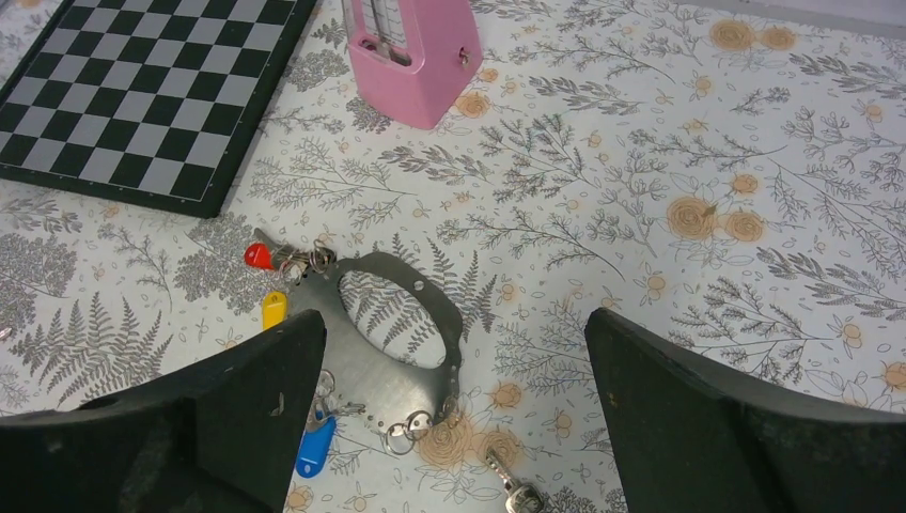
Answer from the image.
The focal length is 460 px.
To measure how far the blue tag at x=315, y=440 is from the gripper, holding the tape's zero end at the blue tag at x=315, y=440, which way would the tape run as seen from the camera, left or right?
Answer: right
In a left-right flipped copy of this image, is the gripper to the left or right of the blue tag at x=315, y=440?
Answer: left
